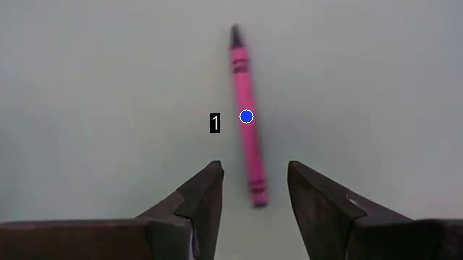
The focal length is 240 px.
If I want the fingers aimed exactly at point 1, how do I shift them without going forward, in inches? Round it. left by 0; up by 1
